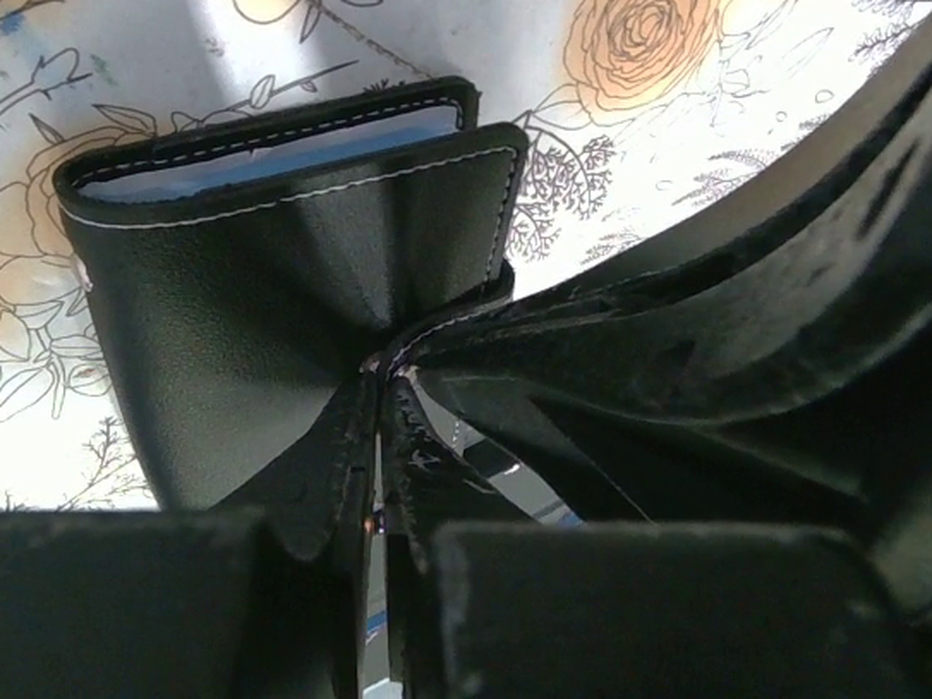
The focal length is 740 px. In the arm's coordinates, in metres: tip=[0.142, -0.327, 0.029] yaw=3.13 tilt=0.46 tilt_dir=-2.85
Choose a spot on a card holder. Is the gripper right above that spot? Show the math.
Card holder: at (287, 230)
Going straight down, the gripper lands at: (336, 324)
Offset right in the picture ≈ -0.013 m
Offset up in the picture ≈ 0.042 m
Picture right, in the arm's axes = (cos(yaw), sin(yaw)) = (cos(3.13), sin(3.13)) = (-1.000, 0.012)
Picture up, in the arm's axes = (-sin(yaw), cos(yaw)) = (-0.012, -1.000)
Move = offset right × picture right + offset up × picture up = -0.013 × (-1.000, 0.012) + 0.042 × (-0.012, -1.000) = (0.012, -0.042) m
Target = tip + move = (0.142, -0.327) + (0.012, -0.042) = (0.154, -0.369) m
Length of the move = √(0.012² + (-0.042)²) = 0.044 m
Lined up (within 0.02 m)? 0.044 ≥ 0.02, so no
